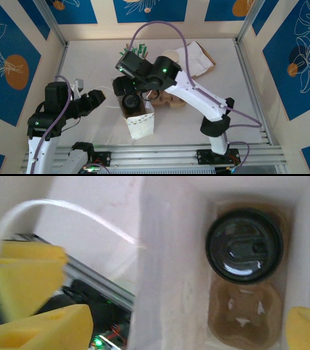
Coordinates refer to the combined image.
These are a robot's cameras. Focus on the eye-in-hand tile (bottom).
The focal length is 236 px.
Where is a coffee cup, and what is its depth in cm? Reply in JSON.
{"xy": [244, 244], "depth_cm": 25.9}
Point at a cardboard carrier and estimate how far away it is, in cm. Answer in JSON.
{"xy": [244, 323], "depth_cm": 37.3}
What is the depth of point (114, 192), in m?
0.486
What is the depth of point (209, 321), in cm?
35.8
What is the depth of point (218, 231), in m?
0.268
